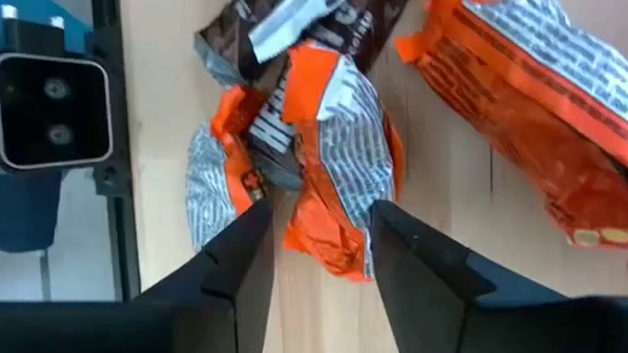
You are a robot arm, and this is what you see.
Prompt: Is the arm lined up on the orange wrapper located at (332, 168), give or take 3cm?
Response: Yes

